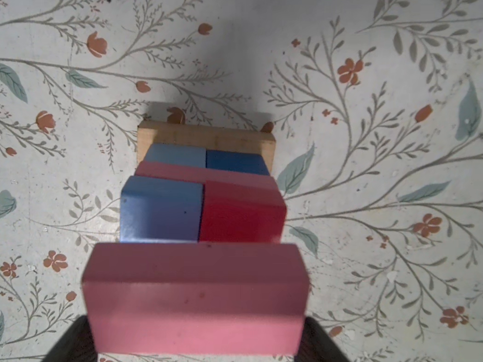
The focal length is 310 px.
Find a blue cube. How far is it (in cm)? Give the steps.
Pixel: (159, 203)
Edges: (120, 208), (201, 211)
Span in pixels = √((201 - 120)² + (211 - 208)²) = 81 px
True span ≈ 2.9 cm
Depth = focal length × true span / span in pixels = 310 × 2.9 / 81 = 11.1 cm
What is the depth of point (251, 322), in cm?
8.8
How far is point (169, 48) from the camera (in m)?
0.166
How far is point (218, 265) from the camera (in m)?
0.087
